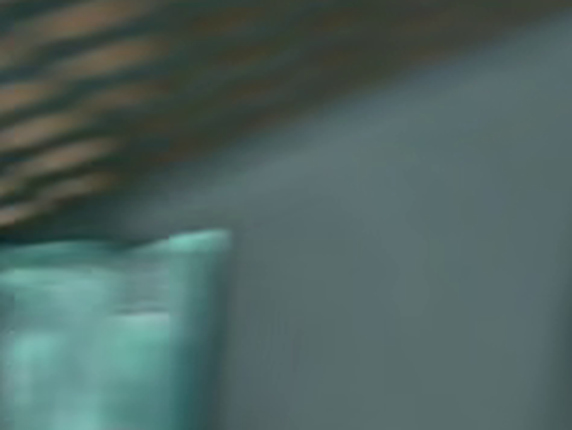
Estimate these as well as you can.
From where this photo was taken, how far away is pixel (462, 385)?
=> Around 32.4 centimeters
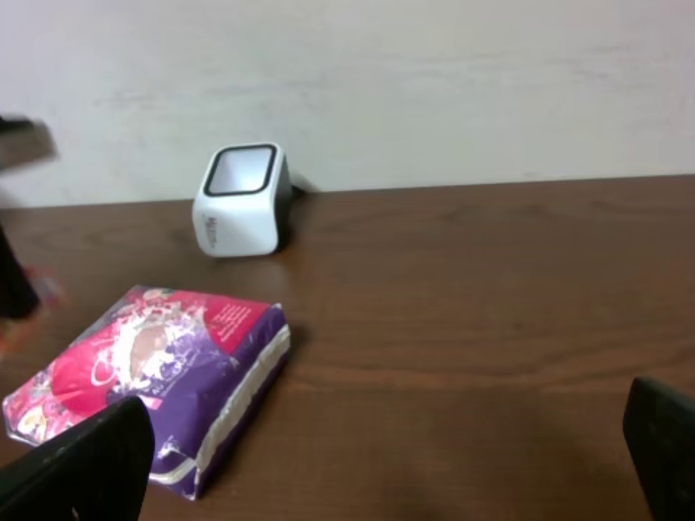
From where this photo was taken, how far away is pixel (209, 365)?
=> Around 28.1 centimeters
